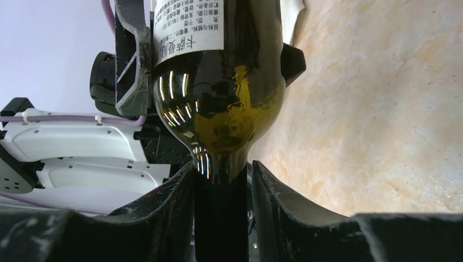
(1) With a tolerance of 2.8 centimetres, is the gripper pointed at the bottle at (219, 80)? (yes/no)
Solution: no
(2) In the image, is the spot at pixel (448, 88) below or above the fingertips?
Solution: above
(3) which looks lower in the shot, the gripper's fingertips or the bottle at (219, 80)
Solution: the gripper's fingertips
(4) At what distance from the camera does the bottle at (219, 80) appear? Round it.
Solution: 11 centimetres
